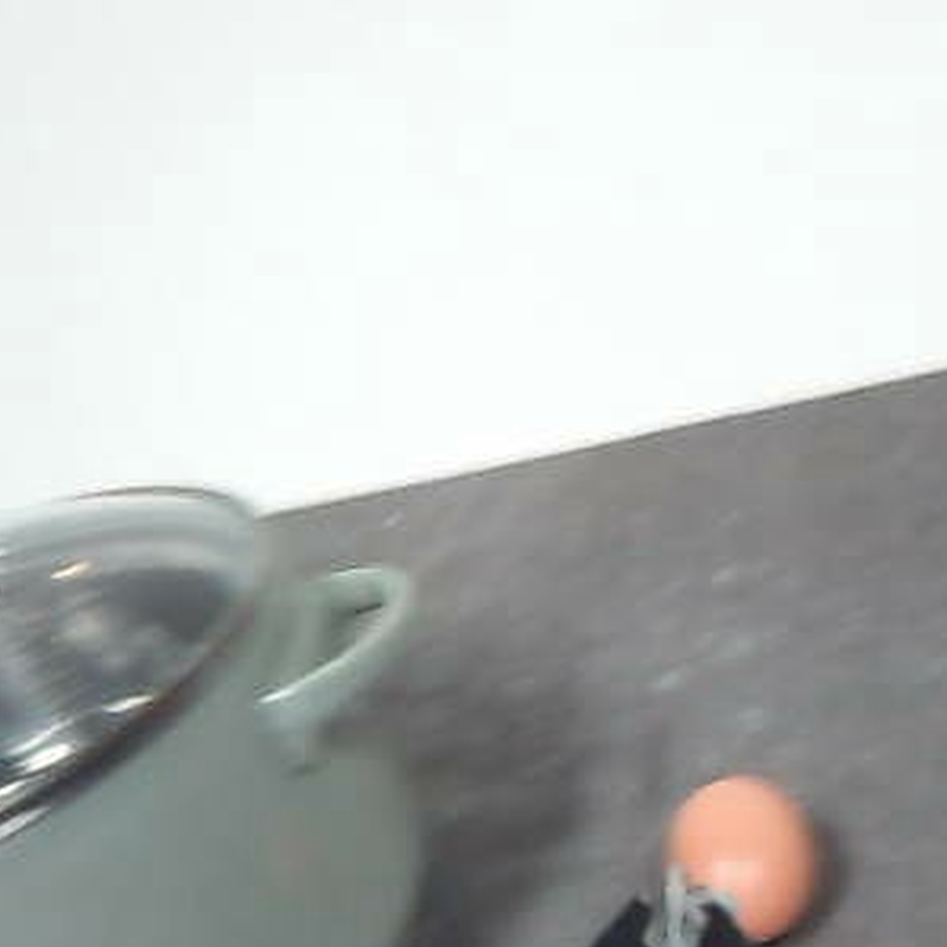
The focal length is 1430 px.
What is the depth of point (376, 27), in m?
0.717
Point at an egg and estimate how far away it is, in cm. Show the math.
Position in the image: (748, 853)
Endpoints: (681, 808), (816, 898)
Apparent size = √((816 - 681)² + (898 - 808)²) = 162 px
Real size ≈ 4.8 cm
Depth = focal length × real size / apparent size = 1430 × 4.8 / 162 = 42.4 cm
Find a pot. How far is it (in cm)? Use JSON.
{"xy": [61, 885], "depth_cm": 33.7}
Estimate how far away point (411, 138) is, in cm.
74.5
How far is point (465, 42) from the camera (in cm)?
71.7
